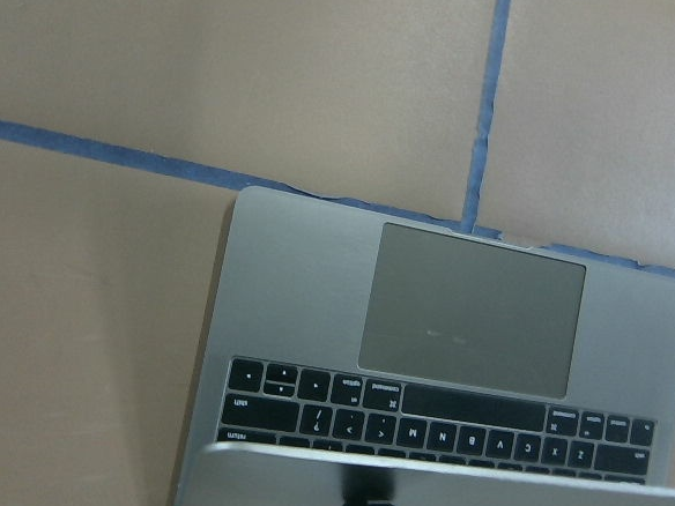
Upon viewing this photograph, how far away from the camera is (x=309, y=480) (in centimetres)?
17.4

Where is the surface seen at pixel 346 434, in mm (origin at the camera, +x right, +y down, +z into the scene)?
(5, 103, 304)

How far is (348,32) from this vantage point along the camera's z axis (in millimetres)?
315

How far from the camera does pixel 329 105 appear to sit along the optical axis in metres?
0.312

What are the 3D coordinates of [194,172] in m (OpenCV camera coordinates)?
(-0.078, -0.044, 0.294)

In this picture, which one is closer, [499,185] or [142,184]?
[142,184]

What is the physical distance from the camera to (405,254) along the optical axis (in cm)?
31.3

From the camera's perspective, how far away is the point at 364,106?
1.039 feet

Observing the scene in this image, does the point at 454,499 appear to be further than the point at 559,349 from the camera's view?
No

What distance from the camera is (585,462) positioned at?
13.31 inches

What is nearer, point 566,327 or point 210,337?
point 210,337

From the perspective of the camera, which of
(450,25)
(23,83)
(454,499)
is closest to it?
(454,499)

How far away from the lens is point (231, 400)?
29.0 cm

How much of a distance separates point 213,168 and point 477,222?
0.162 meters

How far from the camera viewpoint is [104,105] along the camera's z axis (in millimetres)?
284

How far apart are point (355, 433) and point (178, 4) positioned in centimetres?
25.9

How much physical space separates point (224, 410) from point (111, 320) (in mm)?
77

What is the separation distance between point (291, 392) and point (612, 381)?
205mm

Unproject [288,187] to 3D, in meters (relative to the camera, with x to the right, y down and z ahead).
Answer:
(-0.028, -0.037, 0.306)

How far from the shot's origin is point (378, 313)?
30.9cm

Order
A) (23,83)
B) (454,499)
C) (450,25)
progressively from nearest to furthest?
(454,499)
(23,83)
(450,25)

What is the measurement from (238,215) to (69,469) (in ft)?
0.522

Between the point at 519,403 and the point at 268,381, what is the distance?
0.153 metres
